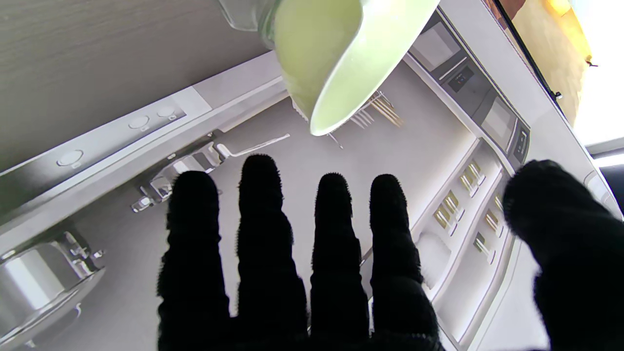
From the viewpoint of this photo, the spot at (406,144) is 0.632 metres away.
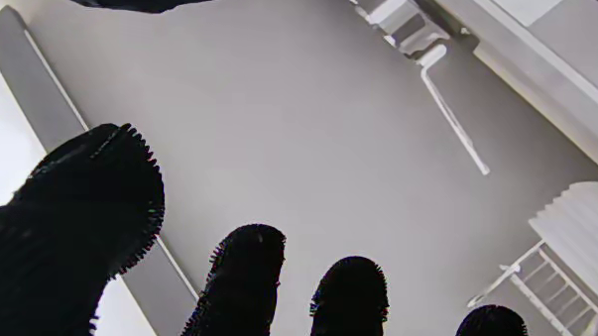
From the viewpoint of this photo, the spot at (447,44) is 0.492 metres away.
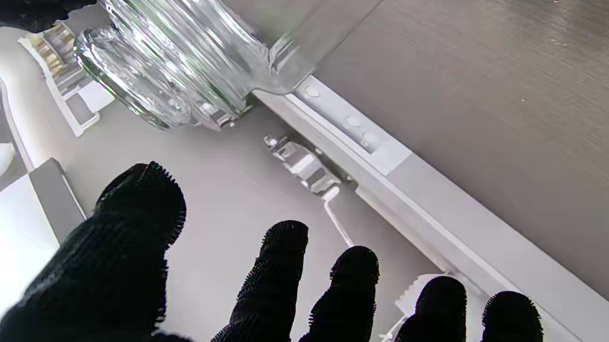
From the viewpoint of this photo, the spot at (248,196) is 0.525 metres away.
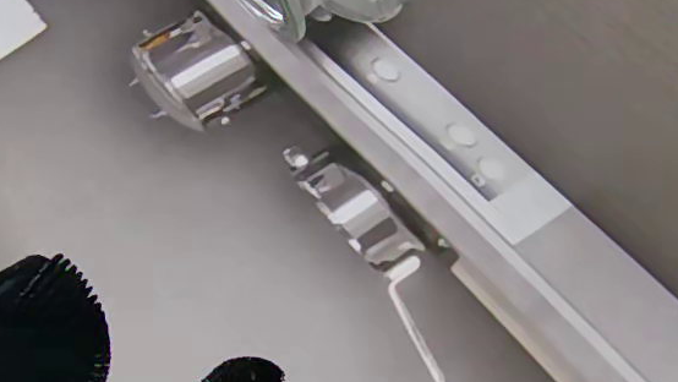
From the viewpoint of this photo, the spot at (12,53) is 0.692 metres away.
